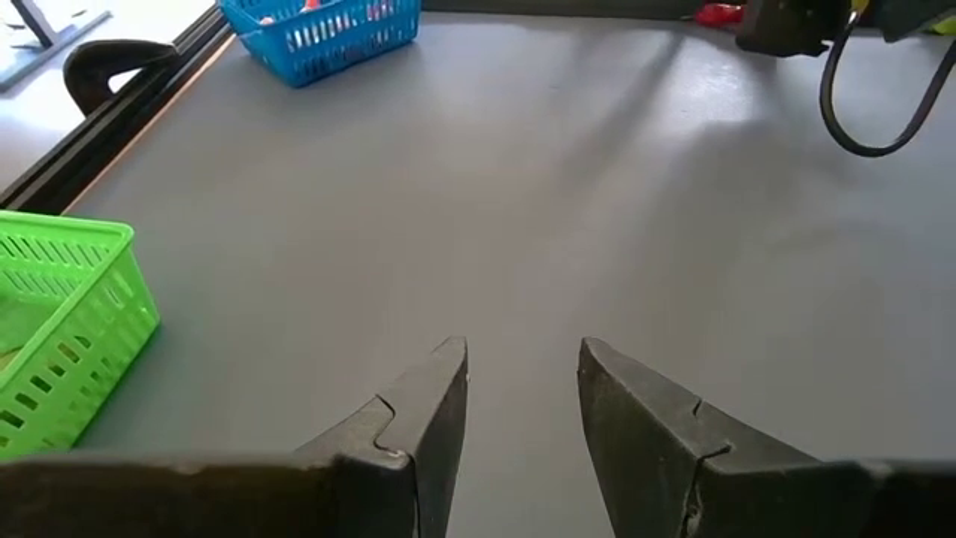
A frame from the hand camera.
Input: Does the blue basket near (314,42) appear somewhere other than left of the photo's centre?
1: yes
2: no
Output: 2
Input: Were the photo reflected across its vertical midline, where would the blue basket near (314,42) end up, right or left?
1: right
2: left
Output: 1
